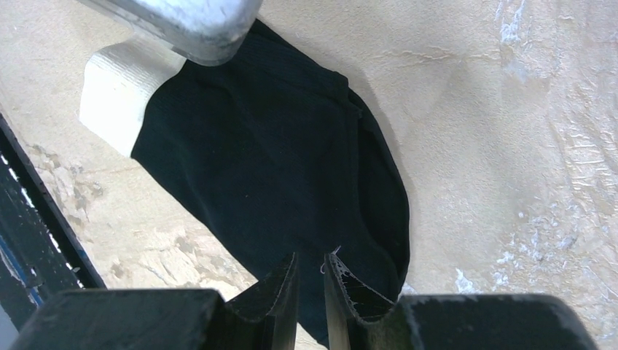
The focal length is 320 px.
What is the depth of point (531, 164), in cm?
17.0
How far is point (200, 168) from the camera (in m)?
0.201
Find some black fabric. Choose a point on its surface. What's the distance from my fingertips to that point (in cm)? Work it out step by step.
Where the fingertips would meet: at (309, 257), depth: about 14.6 cm
Black fabric: at (260, 145), depth: about 19.6 cm
Forward = object depth - fingertip depth = 19.6 - 14.6 = 5.0 cm
Right of the fingertips: about -3.1 cm
Down from the fingertips: about -5.7 cm
Straight-line distance = sqrt(forward^2 + right^2 + down^2) = sqrt(5.0^2 + (-3.1)^2 + (-5.7)^2) = 8.2 cm
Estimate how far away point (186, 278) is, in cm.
25.6
